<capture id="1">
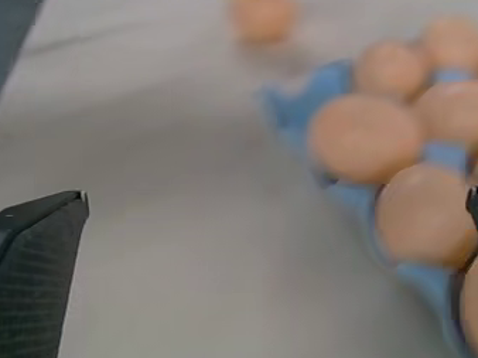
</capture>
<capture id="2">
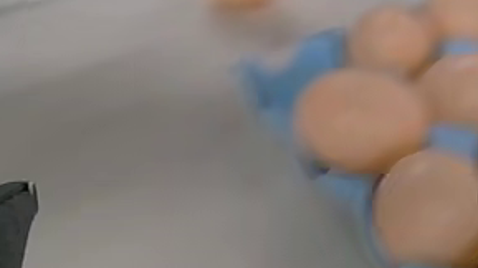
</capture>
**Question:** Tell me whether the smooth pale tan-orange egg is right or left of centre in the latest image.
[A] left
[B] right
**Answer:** B

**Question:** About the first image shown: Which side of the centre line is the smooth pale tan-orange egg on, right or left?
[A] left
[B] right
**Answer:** B

